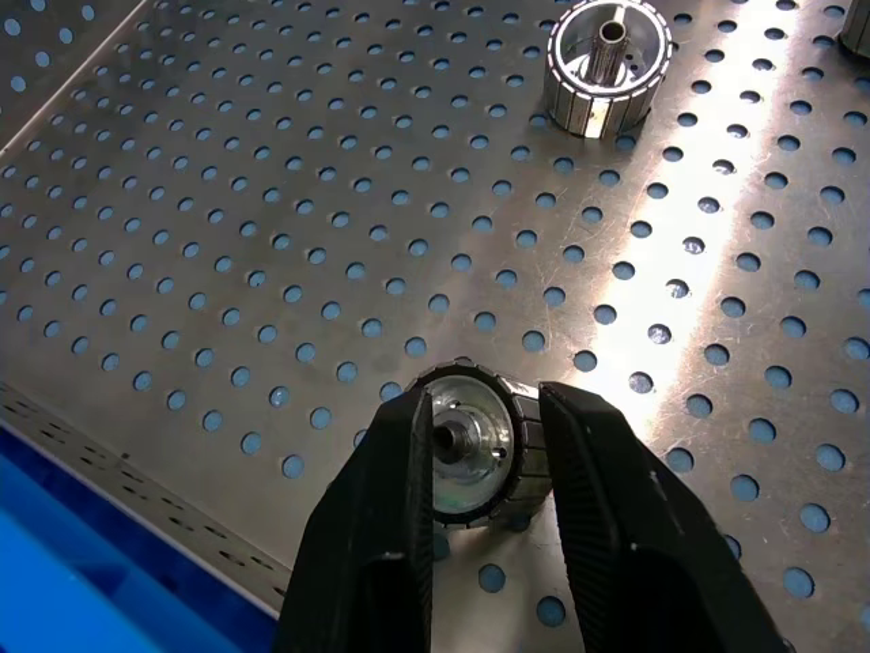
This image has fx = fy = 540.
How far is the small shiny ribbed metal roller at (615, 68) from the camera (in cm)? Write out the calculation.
Actual size ~ 3.7 cm
Edge pixels: (547, 68), (666, 68)
Apparent size = 666 - 547 = 119 px
Distance from the camera = focal length * actual size / apparent size = 540 * 3.7 / 119 = 16.8 cm
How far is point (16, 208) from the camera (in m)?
0.221
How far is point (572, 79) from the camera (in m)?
0.168
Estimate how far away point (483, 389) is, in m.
0.114
